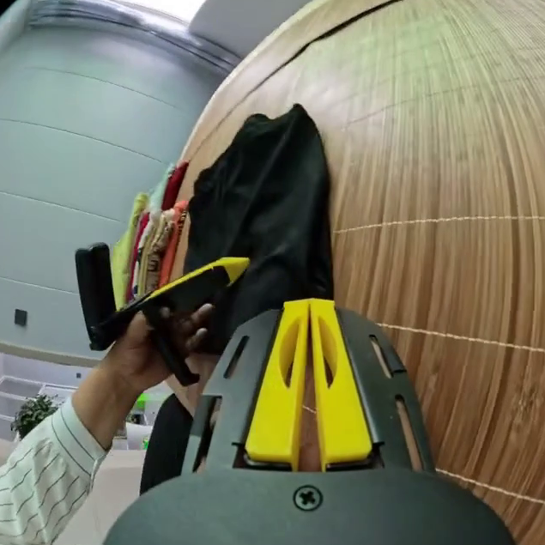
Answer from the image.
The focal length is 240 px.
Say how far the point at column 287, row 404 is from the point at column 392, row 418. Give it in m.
0.033m
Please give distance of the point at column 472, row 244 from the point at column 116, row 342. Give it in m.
0.323m
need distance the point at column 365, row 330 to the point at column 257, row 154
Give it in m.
0.259m
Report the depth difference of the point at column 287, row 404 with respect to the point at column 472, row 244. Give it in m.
-0.034m
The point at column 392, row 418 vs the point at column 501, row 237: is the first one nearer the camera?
yes
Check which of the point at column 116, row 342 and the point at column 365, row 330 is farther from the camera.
the point at column 116, row 342
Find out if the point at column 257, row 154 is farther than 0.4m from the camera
no
